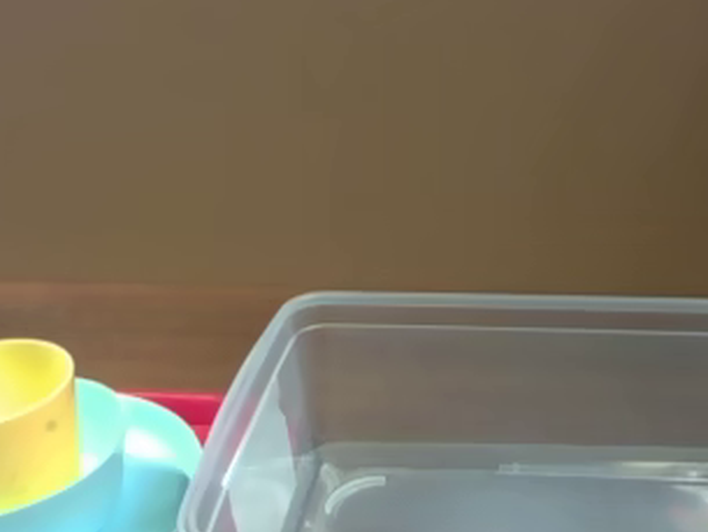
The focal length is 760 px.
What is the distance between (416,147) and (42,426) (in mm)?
356

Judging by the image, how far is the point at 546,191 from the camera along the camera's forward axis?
57.6cm

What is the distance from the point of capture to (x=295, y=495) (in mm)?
360

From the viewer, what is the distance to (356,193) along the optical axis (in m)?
0.599

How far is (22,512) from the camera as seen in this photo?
0.989 ft

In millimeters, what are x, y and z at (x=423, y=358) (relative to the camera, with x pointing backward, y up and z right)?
(-378, -47, 35)

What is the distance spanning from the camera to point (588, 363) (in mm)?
371

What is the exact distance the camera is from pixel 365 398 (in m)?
0.395

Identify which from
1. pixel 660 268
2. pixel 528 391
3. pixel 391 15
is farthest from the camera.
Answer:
pixel 660 268

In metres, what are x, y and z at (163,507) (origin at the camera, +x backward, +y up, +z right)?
(-0.366, -0.119, -0.094)

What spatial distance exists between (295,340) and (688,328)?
186 millimetres

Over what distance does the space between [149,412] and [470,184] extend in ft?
0.972

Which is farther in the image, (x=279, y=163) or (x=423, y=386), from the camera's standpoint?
(x=279, y=163)

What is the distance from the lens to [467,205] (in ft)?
1.933

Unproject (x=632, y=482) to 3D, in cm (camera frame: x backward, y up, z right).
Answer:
(-38.3, -11.2, 14.4)

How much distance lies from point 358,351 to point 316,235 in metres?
0.250

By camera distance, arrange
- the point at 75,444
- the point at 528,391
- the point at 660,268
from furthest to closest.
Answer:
the point at 660,268 > the point at 528,391 > the point at 75,444

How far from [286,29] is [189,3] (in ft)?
0.242

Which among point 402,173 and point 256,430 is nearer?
point 256,430

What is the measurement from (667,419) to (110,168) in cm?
45.9

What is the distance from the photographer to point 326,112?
0.577 metres

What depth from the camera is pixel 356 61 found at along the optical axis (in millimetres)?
560
